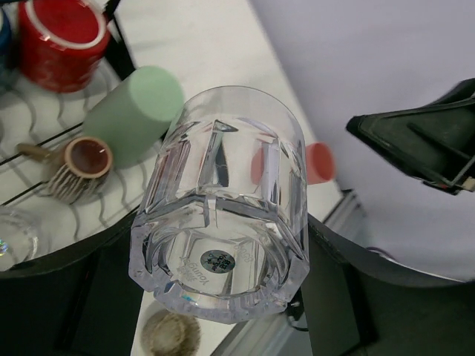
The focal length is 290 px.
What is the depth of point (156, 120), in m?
0.286
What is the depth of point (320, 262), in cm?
10.2
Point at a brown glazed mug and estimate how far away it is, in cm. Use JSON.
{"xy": [78, 167], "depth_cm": 27.2}
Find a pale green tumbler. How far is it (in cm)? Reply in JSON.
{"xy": [136, 114], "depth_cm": 28.3}
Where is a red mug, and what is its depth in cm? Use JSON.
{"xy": [64, 35], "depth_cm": 28.7}
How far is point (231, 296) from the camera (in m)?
0.104
